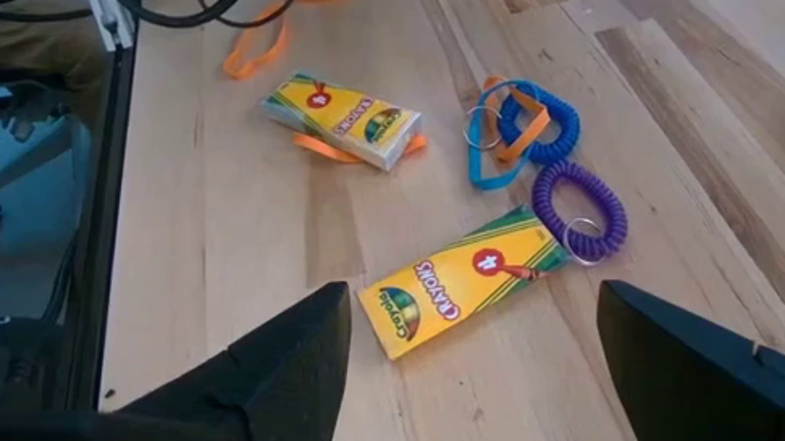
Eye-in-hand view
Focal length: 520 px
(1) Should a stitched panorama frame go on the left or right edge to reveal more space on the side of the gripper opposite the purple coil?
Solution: Left.
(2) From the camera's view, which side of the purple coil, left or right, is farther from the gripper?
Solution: Right.
